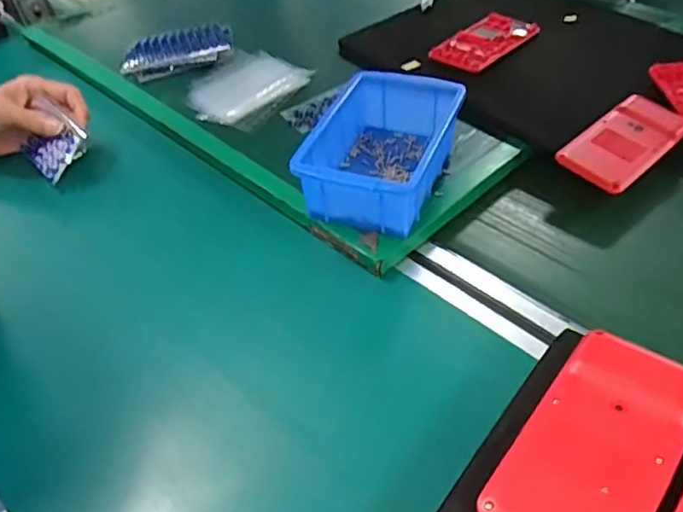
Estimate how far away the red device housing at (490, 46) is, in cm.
60.2
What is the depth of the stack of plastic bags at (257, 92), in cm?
59.5
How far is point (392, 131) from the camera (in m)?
0.45
